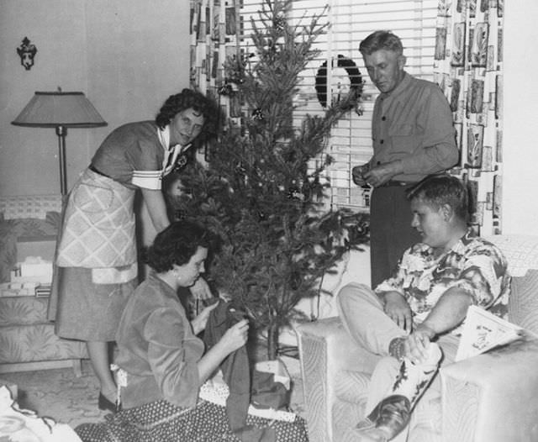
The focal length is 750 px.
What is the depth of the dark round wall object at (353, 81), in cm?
388.9
